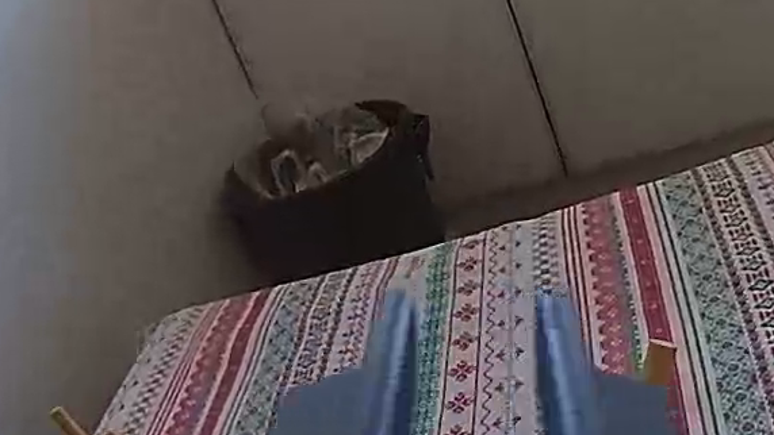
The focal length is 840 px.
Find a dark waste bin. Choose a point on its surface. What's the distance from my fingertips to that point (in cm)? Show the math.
Where the fingertips would meet: pixel (485, 341), depth ~ 12.9 cm
Dark waste bin: pixel (376, 208), depth ~ 96.0 cm
Ahead = object depth - fingertip depth = 96.0 - 12.9 = 83.1 cm
Right of the fingertips ~ -11.9 cm
Down from the fingertips ~ 7.6 cm
Distance = sqrt(ahead**2 + right**2 + down**2) = sqrt(83.1**2 + (-11.9)**2 + 7.6**2) = 84.3 cm
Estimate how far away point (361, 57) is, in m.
1.144
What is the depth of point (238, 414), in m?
0.527
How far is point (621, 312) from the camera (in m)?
0.511
